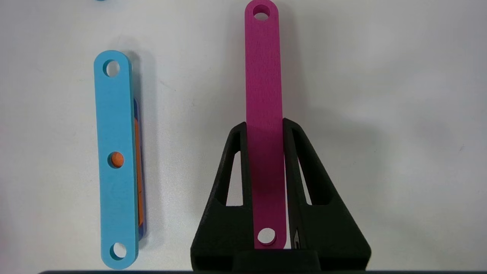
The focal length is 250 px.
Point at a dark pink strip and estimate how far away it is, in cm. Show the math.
Position in the image: (265, 95)
Opposite edges: (246, 125), (282, 123)
Span in the image = √((282 - 246)² + (125 - 123)²) = 36 px
Real span ≈ 1.8 cm
Distance = focal length × real span / span in the image = 250 × 1.8 / 36 = 12.5 cm
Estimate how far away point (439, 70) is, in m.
0.135
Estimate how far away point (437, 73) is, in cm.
13.5
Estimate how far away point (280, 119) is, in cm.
12.5
